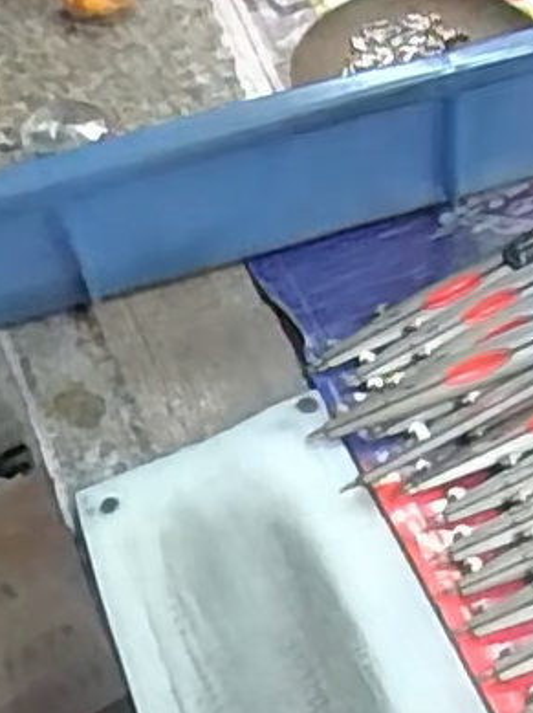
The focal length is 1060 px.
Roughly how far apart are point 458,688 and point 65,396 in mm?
189

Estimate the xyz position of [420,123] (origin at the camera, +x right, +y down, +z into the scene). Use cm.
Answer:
(5.9, -8.8, 40.2)

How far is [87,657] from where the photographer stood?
732 millimetres

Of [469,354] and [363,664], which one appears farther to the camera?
[469,354]

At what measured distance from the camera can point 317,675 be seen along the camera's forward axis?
318mm

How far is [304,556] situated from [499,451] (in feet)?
0.250

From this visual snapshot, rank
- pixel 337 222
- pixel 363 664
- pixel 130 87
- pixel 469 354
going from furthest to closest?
pixel 130 87
pixel 337 222
pixel 469 354
pixel 363 664

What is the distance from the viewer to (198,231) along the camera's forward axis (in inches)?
16.51

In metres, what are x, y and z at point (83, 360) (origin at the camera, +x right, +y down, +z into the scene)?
(-0.070, 0.002, 0.425)

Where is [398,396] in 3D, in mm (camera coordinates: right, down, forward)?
(47, 14, 376)

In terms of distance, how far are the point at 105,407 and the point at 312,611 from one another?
0.406ft

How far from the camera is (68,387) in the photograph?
1.376 ft

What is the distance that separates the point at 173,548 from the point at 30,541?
0.817ft

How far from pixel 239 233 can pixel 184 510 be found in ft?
0.391

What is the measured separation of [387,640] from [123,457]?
121 mm

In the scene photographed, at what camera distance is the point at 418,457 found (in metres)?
0.362

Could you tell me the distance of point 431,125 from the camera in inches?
15.93

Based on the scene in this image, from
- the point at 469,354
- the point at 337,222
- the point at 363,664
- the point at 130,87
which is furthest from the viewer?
the point at 130,87

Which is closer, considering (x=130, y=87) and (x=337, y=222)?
(x=337, y=222)

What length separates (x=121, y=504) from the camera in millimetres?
370

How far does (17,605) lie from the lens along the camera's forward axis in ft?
2.140

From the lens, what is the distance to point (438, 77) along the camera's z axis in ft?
1.263
